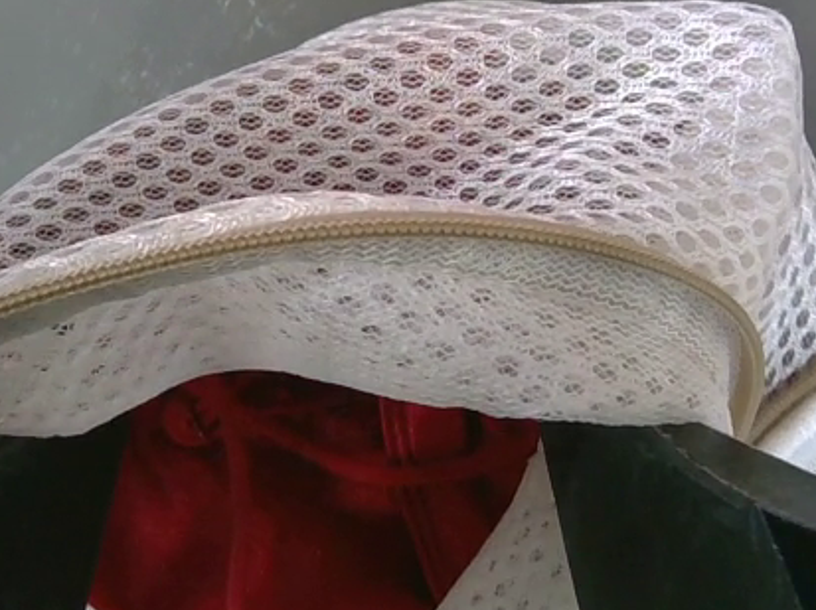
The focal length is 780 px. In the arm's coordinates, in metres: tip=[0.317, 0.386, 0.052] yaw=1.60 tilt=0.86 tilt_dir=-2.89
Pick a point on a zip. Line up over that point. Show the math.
Zip: at (376, 224)
Spot straight below the gripper: (332, 364)
Offset right in the image ≈ 0.020 m
Offset up in the image ≈ 0.026 m
Image right, in the arm's axes = (cos(yaw), sin(yaw)) = (cos(1.60), sin(1.60)) = (-0.029, 1.000)
Image up, in the arm's axes = (-sin(yaw), cos(yaw)) = (-1.000, -0.029)
Move = offset right × image right + offset up × image up = 0.020 × (-0.029, 1.000) + 0.026 × (-1.000, -0.029) = (-0.027, 0.019) m
Target = tip + move = (0.317, 0.386) + (-0.027, 0.019) = (0.290, 0.405) m
Distance to move = √((-0.027)² + 0.019²) = 0.033 m
Already lined up (within 0.02 m)? 0.033 ≥ 0.02, so no
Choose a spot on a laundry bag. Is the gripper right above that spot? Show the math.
Laundry bag: at (445, 228)
Spot straight below the gripper: (332, 364)
Offset right in the image ≈ 0.027 m
Offset up in the image ≈ 0.026 m
Image right, in the arm's axes = (cos(yaw), sin(yaw)) = (cos(1.60), sin(1.60)) = (-0.029, 1.000)
Image up, in the arm's axes = (-sin(yaw), cos(yaw)) = (-1.000, -0.029)
Move = offset right × image right + offset up × image up = 0.027 × (-0.029, 1.000) + 0.026 × (-1.000, -0.029) = (-0.027, 0.026) m
Target = tip + move = (0.317, 0.386) + (-0.027, 0.026) = (0.290, 0.412) m
Distance to move = √((-0.027)² + 0.026²) = 0.037 m
Lined up (within 0.02 m)? 0.037 ≥ 0.02, so no
